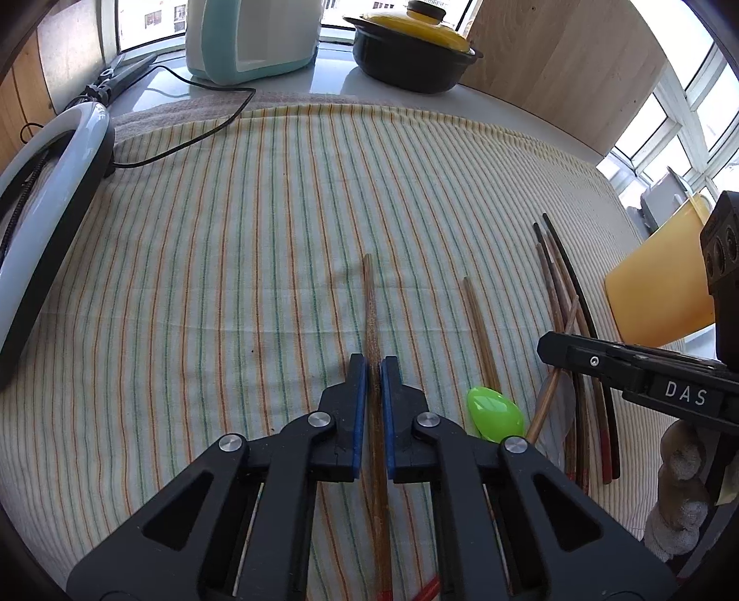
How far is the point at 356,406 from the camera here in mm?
85

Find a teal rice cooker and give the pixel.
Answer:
[249,36]

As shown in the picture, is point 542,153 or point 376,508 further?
point 542,153

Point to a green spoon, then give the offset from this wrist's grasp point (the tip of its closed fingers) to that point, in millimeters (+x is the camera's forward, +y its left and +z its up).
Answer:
(494,413), offset (-9, -61, -25)

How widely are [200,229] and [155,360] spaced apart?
0.242 ft

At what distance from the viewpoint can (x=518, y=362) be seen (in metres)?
0.148

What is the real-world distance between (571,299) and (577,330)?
27 mm

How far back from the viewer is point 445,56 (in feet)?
0.770

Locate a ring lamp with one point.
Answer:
(46, 184)

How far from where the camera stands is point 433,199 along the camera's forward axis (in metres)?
0.189

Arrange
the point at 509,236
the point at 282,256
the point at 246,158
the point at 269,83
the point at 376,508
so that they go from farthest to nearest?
the point at 269,83 → the point at 509,236 → the point at 246,158 → the point at 282,256 → the point at 376,508

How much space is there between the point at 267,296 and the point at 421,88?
1.052ft

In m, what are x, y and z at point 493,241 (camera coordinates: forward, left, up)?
(0.187, -0.087, 0.036)

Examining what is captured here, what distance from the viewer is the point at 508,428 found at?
118 mm

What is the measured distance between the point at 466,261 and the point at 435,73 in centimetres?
26.1

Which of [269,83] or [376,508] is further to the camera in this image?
[269,83]

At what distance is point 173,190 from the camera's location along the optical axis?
13.9 cm

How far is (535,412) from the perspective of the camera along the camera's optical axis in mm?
131

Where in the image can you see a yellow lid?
(415,27)

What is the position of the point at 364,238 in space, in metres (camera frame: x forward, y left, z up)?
(0.158, 0.003, 0.030)

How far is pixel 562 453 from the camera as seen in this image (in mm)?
128

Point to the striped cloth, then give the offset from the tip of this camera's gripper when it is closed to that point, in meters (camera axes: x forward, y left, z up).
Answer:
[208, 241], offset (0.001, 0.086, 0.062)
